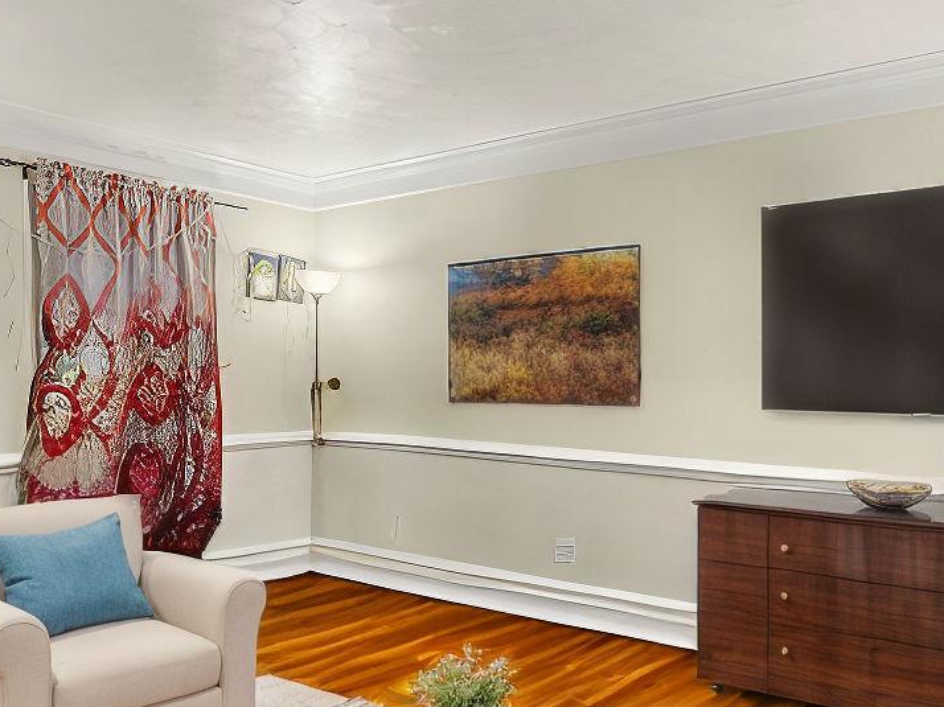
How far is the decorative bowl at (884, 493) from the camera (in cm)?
357.2
